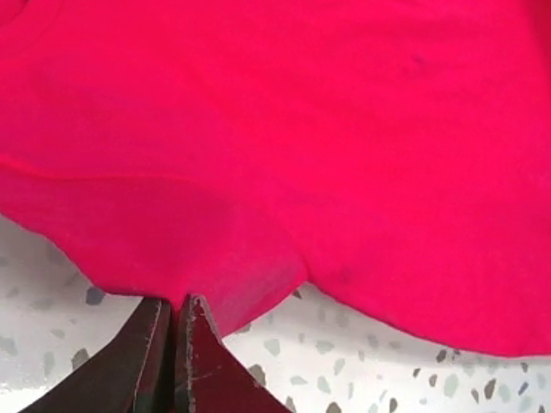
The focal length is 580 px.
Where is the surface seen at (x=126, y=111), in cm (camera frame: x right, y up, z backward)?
(-9.7, 6.2, -36.7)

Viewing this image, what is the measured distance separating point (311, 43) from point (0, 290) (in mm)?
298

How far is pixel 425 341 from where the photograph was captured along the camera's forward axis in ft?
1.550

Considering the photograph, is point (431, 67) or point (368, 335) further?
point (431, 67)

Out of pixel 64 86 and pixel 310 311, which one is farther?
pixel 310 311

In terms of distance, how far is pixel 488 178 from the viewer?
1.783 feet

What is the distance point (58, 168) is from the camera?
1.063 feet

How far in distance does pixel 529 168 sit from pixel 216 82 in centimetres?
32.1

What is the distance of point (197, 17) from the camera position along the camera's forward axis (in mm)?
416

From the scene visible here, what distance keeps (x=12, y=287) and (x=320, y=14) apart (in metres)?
0.317

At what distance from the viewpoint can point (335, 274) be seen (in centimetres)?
42.8

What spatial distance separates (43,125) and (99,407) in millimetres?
292

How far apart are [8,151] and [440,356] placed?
0.392m

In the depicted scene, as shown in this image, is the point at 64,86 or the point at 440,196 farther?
the point at 440,196

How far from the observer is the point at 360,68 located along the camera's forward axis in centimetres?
49.1

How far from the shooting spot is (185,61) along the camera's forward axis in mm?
406

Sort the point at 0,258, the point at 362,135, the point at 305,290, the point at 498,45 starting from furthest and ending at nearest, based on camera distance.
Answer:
the point at 498,45
the point at 362,135
the point at 305,290
the point at 0,258

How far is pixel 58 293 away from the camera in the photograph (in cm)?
34.7

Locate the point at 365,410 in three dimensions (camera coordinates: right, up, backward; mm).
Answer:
(70, -162, -467)

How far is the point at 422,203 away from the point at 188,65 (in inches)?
8.99

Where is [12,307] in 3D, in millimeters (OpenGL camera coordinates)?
(-158, -61, -332)

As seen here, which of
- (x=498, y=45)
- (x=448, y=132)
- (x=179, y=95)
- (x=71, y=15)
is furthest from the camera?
(x=498, y=45)

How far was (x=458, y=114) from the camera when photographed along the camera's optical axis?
1.782ft
